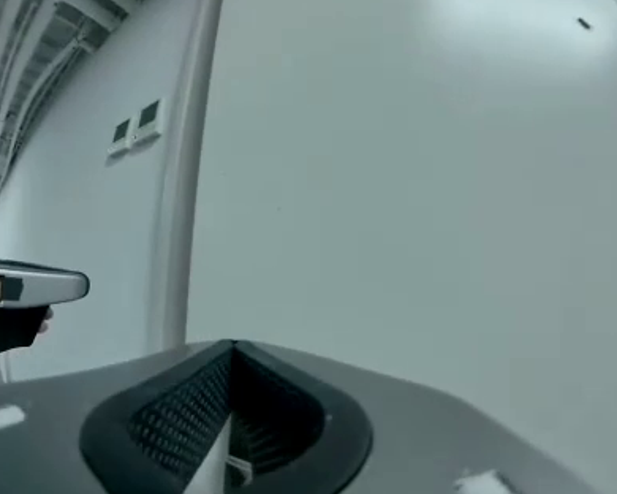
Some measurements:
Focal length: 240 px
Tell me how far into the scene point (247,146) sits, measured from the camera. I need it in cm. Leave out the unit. 19.5
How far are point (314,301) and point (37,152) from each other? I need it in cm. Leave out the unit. 161.5
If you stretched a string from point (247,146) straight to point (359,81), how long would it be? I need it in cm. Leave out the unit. 11.0
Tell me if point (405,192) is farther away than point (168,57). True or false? false
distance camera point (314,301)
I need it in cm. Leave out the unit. 17.2
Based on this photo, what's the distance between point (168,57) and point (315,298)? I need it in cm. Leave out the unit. 54.9
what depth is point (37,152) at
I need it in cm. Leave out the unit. 69.0
